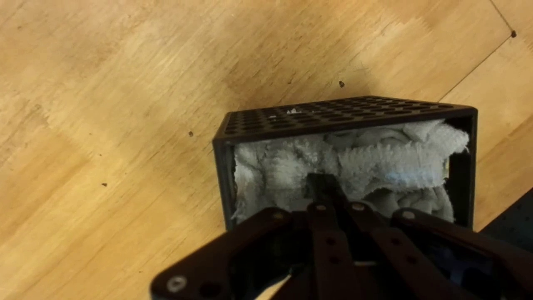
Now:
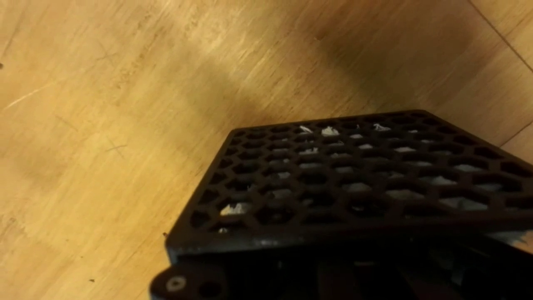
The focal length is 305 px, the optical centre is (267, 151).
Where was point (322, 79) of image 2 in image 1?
out of view
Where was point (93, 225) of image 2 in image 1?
[122, 119]
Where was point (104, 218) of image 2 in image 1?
[135, 111]
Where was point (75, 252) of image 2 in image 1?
[95, 149]
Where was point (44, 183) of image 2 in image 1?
[83, 68]
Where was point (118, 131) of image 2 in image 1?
[168, 21]
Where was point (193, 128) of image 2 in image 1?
[236, 27]
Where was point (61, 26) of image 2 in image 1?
out of view
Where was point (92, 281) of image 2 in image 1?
[105, 185]
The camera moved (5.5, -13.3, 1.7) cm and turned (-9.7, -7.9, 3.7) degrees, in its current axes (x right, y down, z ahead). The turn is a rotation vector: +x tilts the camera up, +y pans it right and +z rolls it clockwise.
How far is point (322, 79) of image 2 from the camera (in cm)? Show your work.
Same point in image 1: out of view, so can't triangulate
Depth by eye ~ 21.0 cm
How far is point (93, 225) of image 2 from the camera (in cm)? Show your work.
Same point in image 1: (122, 119)
Lens distortion: small
Without the rotation = (122, 119) rotated by (9.7, 7.9, -3.7) degrees = (164, 77)
Parallax in y = 77 - 225 = -148 px
Pixels from centre = 77 - 151 = -74 px
Depth = (focal length * move down - pixels from centre * move ahead) / parallax = (305 * (-13.3) - (-74) * 1.7) / (-148) = (-4056.5 - (-125.8)) / (-148) = -3930.7 / (-148) = 26.6 cm
